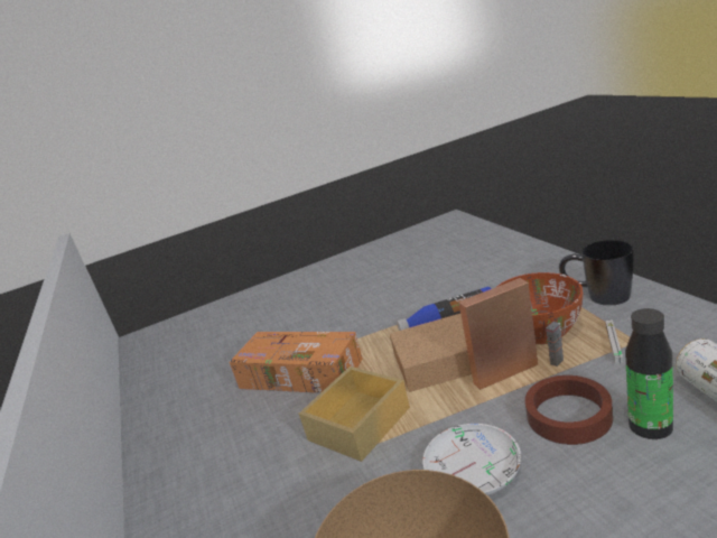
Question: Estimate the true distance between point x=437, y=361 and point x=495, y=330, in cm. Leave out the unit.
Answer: 9.3

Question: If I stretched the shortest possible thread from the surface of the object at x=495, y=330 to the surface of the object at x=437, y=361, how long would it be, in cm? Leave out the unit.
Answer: 1.0

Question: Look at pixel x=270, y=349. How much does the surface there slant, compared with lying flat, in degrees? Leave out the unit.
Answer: 0

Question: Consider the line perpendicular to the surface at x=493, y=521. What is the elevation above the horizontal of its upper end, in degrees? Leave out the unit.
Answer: 7

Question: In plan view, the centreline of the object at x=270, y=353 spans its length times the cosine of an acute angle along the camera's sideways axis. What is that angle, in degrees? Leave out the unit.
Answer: 21

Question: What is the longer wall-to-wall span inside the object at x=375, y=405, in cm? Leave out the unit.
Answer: 9.6

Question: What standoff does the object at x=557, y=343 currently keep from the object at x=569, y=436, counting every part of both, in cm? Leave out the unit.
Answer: 4.9

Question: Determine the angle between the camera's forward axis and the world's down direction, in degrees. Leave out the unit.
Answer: 67

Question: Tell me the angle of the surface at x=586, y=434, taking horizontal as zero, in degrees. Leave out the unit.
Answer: 90

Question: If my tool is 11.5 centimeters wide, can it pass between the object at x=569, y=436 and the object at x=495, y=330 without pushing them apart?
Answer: no

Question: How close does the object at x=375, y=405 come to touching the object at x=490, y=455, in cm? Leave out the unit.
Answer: 7.2

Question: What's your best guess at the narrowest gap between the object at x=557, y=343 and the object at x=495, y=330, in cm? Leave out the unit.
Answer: 1.5

